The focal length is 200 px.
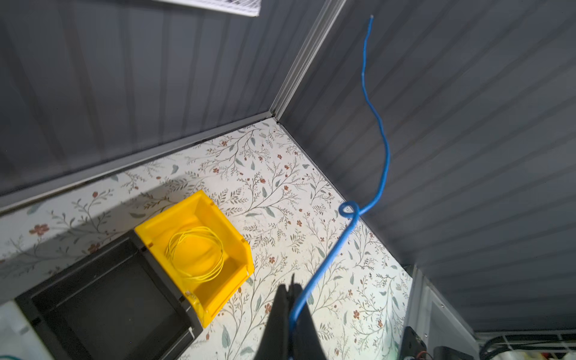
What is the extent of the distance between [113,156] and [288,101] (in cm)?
54.0

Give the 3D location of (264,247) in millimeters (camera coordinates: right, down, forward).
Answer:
(-56, 147, 475)

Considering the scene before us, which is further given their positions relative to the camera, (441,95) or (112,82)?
(441,95)

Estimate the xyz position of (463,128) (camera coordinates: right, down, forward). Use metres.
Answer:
(0.424, -0.117, 0.489)

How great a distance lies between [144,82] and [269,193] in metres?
0.346

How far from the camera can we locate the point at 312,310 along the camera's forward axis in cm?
45.5

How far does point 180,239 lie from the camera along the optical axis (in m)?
0.387

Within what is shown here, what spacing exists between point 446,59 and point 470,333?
80.5 cm

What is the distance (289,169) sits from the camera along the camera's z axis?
0.646 m

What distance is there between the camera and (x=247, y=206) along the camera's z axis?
50.7 centimetres

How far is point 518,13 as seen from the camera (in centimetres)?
37.8

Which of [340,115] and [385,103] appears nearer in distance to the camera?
[385,103]

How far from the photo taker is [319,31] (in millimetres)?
581

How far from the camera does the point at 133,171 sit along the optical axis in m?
0.419

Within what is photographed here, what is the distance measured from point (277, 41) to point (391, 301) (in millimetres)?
734

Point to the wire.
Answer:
[383, 174]

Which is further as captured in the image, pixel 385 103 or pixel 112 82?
pixel 385 103

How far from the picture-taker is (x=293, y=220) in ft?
1.817
